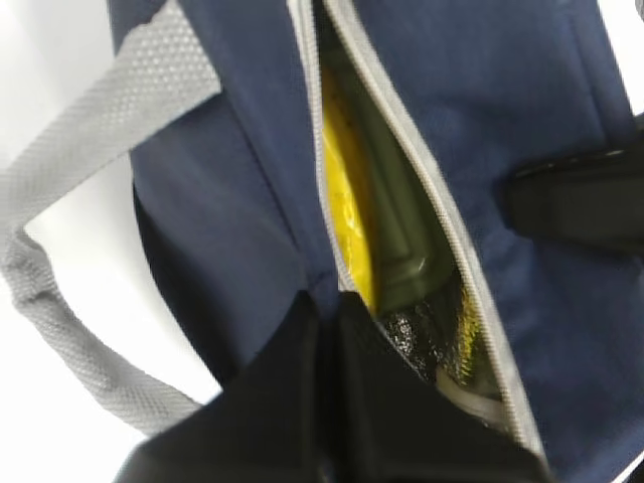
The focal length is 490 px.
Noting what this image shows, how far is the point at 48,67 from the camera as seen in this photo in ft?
0.935

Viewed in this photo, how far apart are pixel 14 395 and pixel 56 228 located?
92 mm

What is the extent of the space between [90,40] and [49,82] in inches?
1.34

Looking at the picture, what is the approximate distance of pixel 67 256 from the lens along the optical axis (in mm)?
284

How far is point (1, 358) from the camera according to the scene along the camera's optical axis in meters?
0.267

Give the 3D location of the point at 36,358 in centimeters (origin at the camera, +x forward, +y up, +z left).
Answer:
(27.3, -7.3, 15.6)

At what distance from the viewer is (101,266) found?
29.0 cm

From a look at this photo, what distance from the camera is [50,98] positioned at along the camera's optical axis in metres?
0.284

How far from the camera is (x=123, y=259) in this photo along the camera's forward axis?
29.4 cm

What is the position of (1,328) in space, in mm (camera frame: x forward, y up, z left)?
(269, -56, 173)

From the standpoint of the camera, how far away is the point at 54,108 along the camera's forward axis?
284 mm

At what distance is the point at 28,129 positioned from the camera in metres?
0.278

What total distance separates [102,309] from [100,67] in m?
0.142

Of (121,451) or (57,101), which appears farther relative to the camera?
(57,101)

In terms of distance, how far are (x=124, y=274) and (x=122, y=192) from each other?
4.9 cm

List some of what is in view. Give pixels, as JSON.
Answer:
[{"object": "banana", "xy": [347, 196]}, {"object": "green lunch box lid", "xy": [403, 243]}]
